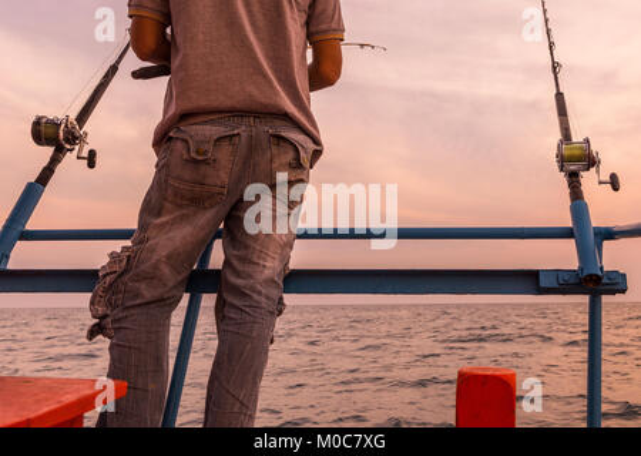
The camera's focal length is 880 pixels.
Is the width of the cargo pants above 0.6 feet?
yes
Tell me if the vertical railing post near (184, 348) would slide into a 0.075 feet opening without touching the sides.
no
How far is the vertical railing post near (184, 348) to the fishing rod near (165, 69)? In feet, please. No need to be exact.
3 feet
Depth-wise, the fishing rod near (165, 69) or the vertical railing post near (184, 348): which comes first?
the fishing rod
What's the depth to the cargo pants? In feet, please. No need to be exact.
7 feet
